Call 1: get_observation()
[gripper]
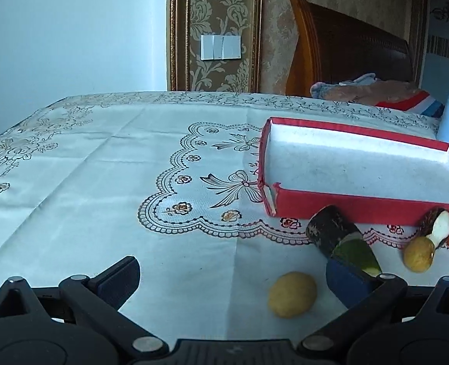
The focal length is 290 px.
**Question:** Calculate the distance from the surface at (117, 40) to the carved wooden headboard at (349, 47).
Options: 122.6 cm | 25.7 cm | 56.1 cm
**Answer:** 122.6 cm

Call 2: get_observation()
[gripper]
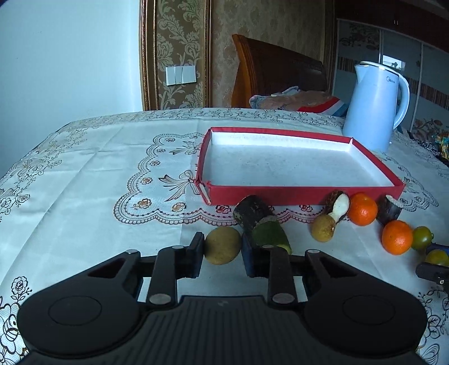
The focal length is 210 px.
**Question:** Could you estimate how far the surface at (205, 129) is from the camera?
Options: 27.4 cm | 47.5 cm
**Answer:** 47.5 cm

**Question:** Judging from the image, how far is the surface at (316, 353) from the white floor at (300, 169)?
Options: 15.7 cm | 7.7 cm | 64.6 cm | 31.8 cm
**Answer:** 31.8 cm

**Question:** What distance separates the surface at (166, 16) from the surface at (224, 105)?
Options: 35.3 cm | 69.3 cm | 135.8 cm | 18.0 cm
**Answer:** 69.3 cm

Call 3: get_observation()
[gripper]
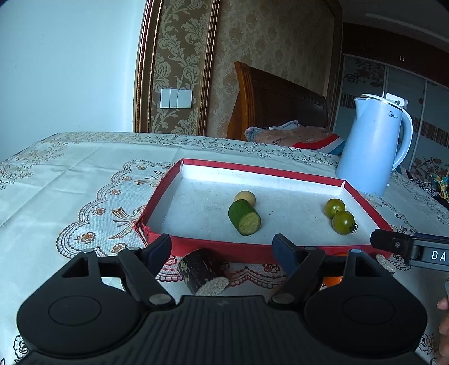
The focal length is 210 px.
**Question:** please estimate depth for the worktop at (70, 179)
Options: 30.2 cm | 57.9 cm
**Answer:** 30.2 cm

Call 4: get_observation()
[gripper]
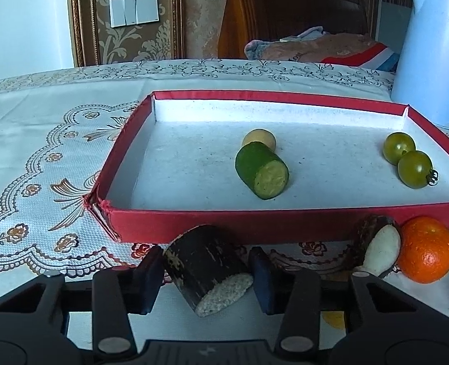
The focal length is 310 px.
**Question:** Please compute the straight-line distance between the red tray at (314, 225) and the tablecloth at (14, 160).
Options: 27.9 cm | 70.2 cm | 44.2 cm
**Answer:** 27.9 cm

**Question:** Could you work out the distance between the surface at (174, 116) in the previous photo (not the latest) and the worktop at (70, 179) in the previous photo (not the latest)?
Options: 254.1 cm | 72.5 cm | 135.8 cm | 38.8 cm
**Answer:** 72.5 cm

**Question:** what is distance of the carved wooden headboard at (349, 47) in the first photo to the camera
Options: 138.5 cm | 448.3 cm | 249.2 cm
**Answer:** 138.5 cm

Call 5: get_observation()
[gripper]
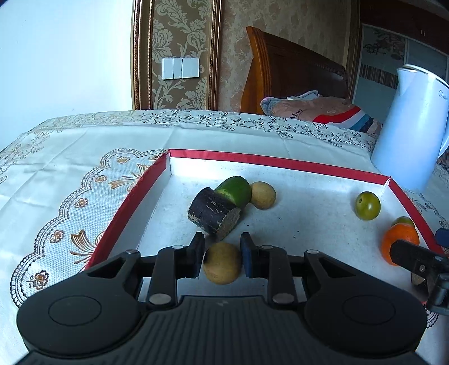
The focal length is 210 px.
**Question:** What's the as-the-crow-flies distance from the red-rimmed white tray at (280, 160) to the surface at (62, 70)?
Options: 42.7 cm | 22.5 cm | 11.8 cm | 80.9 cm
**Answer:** 80.9 cm

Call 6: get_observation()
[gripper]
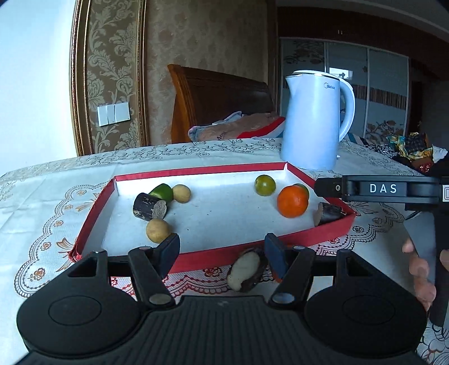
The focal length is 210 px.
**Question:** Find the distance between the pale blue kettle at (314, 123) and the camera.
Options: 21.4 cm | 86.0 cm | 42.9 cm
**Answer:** 42.9 cm

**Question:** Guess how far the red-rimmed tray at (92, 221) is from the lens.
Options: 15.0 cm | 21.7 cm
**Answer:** 21.7 cm

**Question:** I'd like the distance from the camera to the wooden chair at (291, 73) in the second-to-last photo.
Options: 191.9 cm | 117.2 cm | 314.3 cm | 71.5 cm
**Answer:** 117.2 cm

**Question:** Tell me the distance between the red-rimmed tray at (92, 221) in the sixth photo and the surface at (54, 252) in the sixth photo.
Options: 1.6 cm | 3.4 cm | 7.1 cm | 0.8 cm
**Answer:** 7.1 cm

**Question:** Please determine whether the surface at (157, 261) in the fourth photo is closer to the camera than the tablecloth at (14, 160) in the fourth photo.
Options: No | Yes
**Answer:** Yes

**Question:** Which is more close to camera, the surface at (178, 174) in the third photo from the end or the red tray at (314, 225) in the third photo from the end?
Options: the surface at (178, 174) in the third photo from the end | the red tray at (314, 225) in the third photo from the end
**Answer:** the red tray at (314, 225) in the third photo from the end

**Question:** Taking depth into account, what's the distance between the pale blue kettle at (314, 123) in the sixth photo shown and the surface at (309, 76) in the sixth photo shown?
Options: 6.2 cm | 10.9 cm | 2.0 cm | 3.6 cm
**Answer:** 10.9 cm

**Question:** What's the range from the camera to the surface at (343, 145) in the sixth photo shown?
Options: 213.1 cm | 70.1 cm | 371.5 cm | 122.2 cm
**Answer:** 70.1 cm

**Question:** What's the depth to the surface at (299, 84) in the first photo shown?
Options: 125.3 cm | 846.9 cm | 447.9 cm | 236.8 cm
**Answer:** 125.3 cm

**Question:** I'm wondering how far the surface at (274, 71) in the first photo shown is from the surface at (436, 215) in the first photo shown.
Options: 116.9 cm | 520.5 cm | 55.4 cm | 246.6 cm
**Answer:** 116.9 cm

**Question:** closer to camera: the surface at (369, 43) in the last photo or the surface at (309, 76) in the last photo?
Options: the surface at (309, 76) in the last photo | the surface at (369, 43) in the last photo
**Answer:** the surface at (309, 76) in the last photo

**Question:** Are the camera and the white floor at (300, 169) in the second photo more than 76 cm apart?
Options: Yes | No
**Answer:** No

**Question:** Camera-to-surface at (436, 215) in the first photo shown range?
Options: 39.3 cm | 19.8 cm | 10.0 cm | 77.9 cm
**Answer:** 19.8 cm

